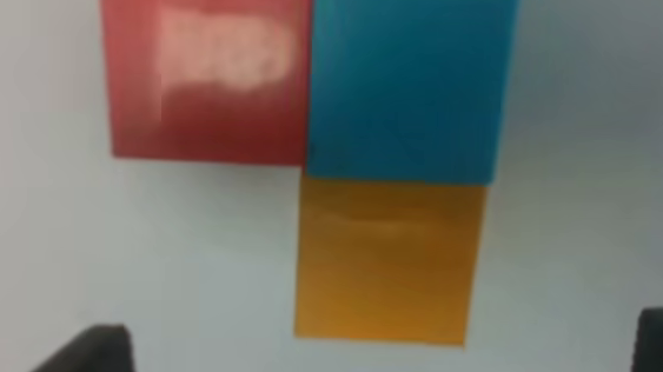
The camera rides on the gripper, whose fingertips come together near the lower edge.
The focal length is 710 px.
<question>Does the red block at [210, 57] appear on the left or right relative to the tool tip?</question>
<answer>left</answer>
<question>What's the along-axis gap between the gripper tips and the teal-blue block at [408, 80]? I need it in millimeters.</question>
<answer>37 mm</answer>
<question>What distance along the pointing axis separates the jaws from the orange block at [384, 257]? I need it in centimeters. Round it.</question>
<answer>4 cm</answer>
